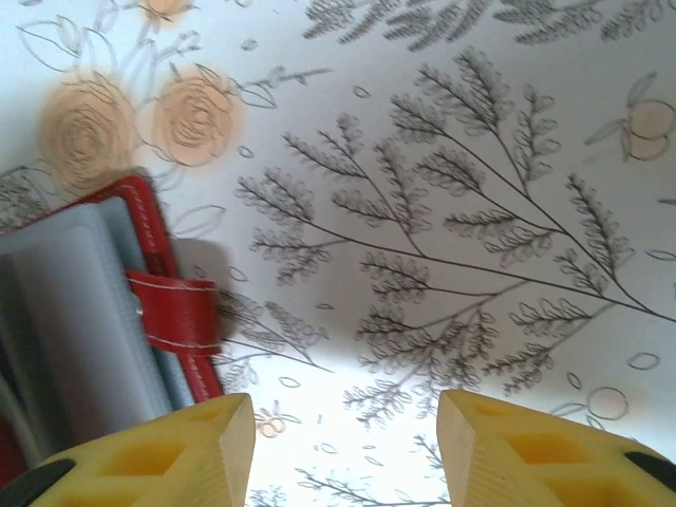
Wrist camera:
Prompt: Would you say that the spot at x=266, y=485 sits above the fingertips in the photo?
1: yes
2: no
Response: 2: no

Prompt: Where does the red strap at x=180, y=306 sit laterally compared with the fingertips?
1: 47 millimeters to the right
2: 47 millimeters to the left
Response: 2: 47 millimeters to the left

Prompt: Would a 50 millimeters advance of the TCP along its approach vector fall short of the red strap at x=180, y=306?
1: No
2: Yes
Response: 1: No

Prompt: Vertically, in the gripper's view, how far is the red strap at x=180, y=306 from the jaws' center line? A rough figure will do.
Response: 9 millimeters up.

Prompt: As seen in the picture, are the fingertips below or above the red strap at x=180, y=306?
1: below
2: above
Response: 1: below

